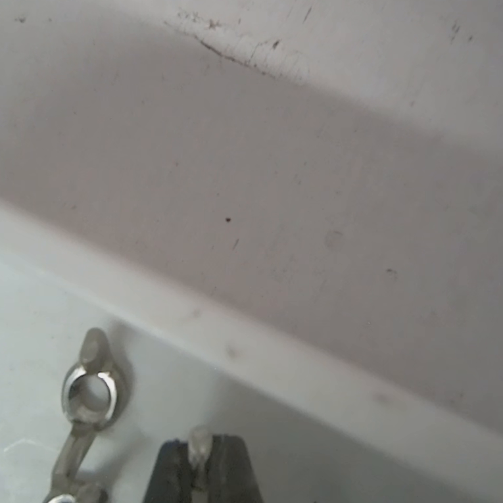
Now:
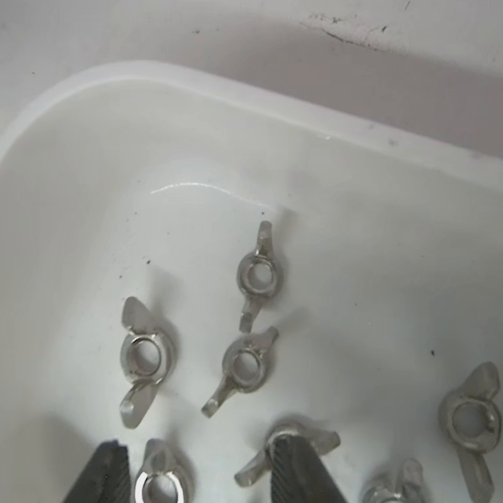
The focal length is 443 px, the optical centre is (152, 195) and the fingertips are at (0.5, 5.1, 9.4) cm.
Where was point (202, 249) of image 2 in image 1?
[18, 345]
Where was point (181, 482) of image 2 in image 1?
out of view
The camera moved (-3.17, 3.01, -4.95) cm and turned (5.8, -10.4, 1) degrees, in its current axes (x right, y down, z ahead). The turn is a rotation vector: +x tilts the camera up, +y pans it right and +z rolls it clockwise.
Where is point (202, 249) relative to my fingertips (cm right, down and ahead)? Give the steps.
Match in image 1: (18, 345)
Lens distortion: small
Without the rotation = (18, 345) rotated by (-5.8, 10.4, -1) degrees = (102, 392)
Shift in y = 392 - 249 = 143 px
Pixels from centre = 392 - 195 = 197 px
Depth = (focal length · move down - pixels from centre · move ahead) / shift = (443 · 3.01 - 197 · (-4.95)) / 143 = (1333.43 - (-975.15)) / 143 = 2308.58 / 143 = 16.1 cm
Right of the camera ≈ 1.8 cm
Down from the camera ≈ 1.8 cm
Offset = (right, down, depth) - fingertips = (1.8, 1.8, 16.1) - (0.5, 5.1, 9.4) = (1.3, -3.3, 6.7) cm
Is that point where the fingertips would close? no
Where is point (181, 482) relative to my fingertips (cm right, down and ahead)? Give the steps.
Match in image 1: out of view, so can't triangulate
Estimated depth ≈ 14.3 cm
Right of the camera ≈ 0.9 cm
Down from the camera ≈ 8.7 cm
Offset = (right, down, depth) - fingertips = (0.9, 8.7, 14.3) - (0.5, 5.1, 9.4) = (0.4, 3.6, 4.9) cm
Is that point where the fingertips would close? no
